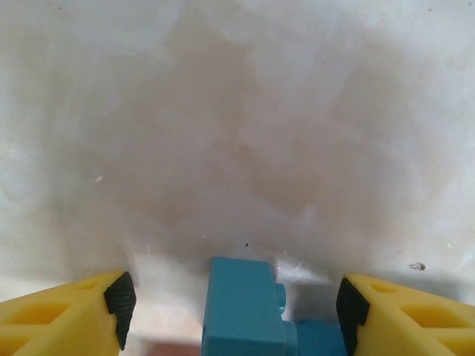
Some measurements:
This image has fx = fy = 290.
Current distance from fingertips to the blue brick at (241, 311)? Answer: about 1.9 centimetres
